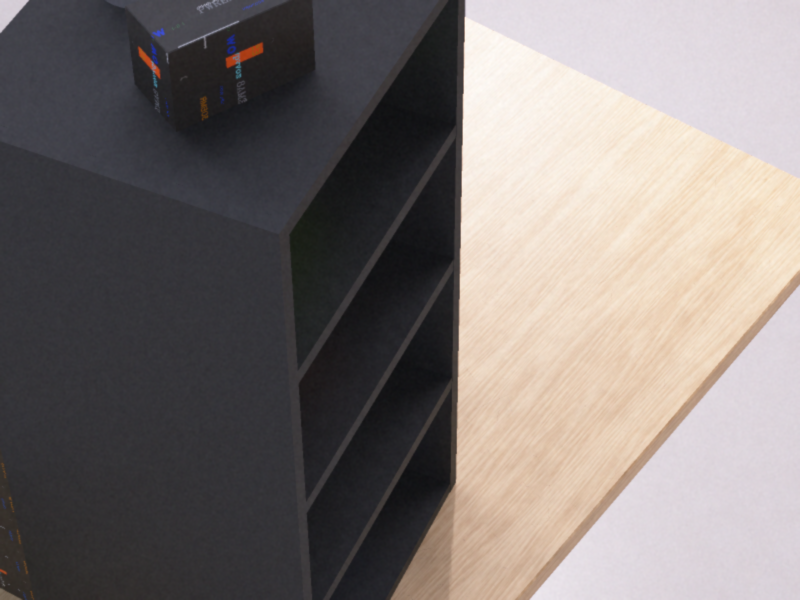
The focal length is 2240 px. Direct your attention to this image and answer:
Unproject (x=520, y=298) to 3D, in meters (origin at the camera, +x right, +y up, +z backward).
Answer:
(0.137, 0.002, -2.540)

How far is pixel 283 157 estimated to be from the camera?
1690 mm

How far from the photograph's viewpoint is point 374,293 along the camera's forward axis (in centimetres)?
206.1

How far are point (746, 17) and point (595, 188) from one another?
4.423ft

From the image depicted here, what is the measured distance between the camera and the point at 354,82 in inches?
68.73

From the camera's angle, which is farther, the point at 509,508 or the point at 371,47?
the point at 509,508

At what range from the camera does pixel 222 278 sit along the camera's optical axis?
1.70 metres

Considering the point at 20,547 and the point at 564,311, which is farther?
the point at 564,311

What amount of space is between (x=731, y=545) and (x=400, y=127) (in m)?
1.37

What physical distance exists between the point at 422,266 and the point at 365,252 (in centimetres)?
22.9

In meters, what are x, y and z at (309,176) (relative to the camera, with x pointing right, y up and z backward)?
(-0.068, 0.092, -1.677)

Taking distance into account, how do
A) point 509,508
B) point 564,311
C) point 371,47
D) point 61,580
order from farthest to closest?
point 564,311
point 509,508
point 61,580
point 371,47

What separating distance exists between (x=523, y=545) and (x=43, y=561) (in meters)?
0.50

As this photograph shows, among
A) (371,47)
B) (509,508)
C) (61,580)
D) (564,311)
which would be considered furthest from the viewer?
(564,311)

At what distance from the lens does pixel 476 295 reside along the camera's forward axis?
8.343 feet

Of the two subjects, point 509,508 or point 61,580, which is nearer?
point 61,580

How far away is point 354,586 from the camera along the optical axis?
7.411 feet

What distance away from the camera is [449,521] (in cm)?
233.1

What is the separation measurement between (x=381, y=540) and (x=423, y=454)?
102 millimetres

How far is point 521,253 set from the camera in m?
2.59

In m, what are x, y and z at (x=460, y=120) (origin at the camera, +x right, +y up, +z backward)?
(0.053, 0.158, -1.969)

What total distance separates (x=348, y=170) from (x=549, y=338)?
2.069 ft

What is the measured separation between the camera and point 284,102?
173.1 cm
